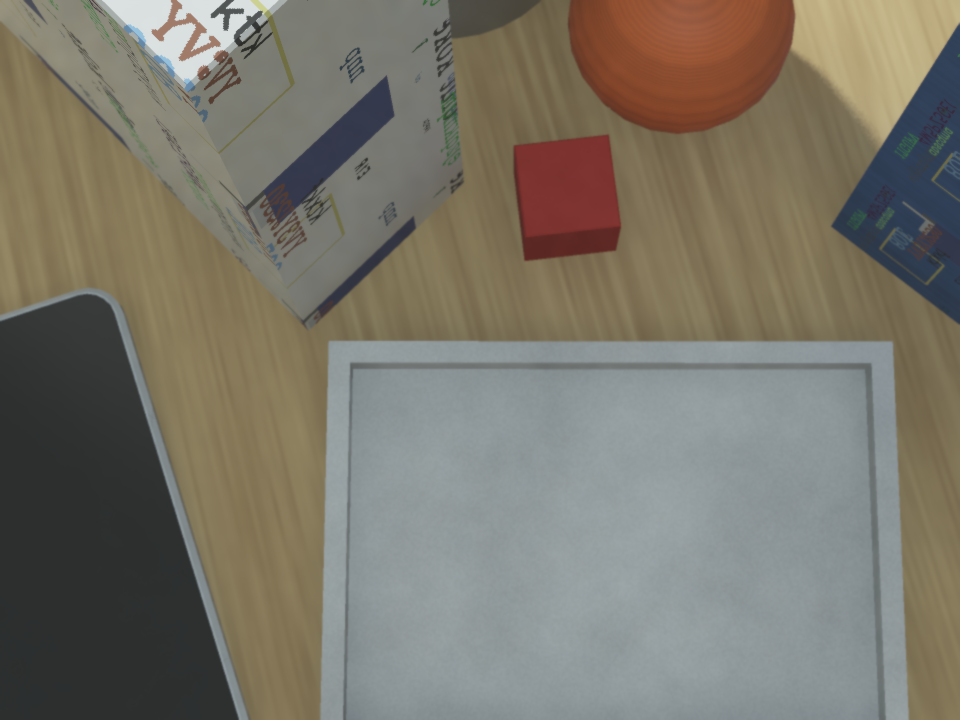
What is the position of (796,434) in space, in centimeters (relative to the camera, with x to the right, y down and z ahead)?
(8.5, 2.0, 48.5)

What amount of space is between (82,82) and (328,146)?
10.0 centimetres

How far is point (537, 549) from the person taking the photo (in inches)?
18.88

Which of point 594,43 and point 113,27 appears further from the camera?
point 594,43

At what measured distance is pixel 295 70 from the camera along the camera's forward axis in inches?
13.42

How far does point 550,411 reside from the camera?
1.598 feet

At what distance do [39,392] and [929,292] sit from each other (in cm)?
24.2

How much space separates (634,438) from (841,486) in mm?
57

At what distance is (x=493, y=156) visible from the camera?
1.657 ft

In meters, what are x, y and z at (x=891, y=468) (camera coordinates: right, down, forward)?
(0.108, 0.029, 0.473)

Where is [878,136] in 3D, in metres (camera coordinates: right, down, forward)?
(0.112, -0.063, 0.504)

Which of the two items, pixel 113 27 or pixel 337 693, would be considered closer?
pixel 113 27

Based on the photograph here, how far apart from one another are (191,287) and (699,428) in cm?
14.5

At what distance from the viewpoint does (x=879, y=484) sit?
47.2 centimetres

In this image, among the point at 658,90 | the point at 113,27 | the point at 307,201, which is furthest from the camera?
the point at 658,90

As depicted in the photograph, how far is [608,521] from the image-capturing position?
0.48 meters

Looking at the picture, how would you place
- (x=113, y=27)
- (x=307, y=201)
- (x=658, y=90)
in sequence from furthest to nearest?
1. (x=658, y=90)
2. (x=307, y=201)
3. (x=113, y=27)

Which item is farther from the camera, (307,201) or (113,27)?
(307,201)

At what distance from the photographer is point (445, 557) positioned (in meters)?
0.48

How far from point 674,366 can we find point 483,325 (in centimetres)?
5.4

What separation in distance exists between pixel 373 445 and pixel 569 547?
5.9 cm

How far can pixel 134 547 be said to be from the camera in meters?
0.48

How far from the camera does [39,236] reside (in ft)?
1.65
